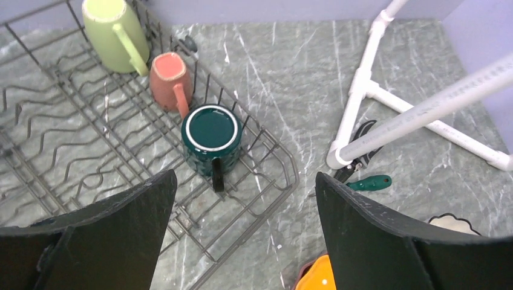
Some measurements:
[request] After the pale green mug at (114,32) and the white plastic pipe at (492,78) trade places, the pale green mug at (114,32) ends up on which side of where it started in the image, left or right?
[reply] right
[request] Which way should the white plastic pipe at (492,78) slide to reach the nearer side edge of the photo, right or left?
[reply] right
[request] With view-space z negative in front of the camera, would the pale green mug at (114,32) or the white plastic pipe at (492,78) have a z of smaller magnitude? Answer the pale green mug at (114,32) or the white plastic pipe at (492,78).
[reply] the white plastic pipe
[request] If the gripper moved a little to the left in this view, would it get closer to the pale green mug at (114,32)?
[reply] yes
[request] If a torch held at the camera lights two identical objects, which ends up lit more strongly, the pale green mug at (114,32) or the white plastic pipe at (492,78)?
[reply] the white plastic pipe
